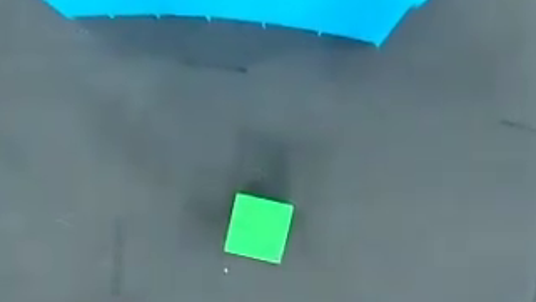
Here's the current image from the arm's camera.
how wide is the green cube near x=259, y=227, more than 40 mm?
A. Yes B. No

B

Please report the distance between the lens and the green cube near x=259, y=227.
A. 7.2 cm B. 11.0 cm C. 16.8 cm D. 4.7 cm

C

